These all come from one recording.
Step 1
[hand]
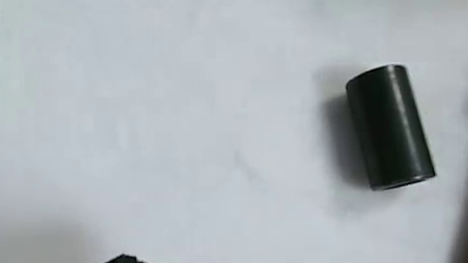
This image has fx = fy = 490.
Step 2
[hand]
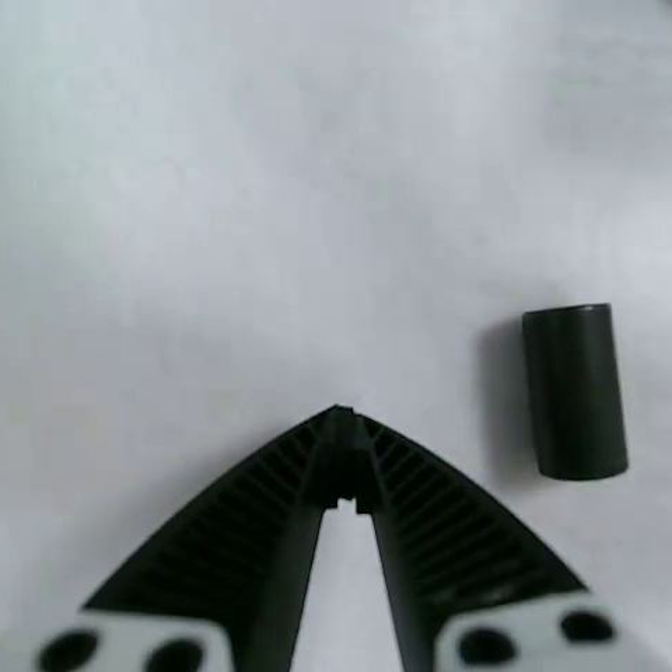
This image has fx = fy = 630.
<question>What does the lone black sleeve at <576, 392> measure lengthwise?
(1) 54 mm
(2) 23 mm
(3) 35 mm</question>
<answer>3</answer>
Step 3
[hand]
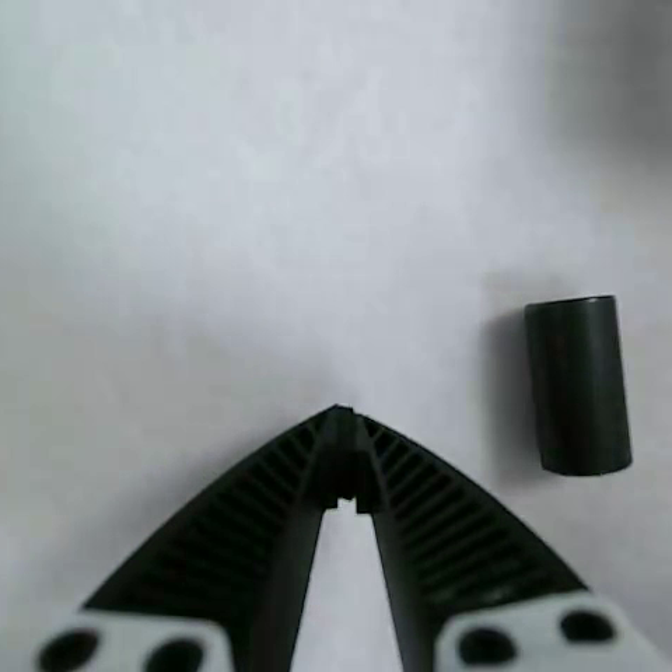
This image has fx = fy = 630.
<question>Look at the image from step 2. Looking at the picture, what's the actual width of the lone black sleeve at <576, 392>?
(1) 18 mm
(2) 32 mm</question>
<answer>1</answer>
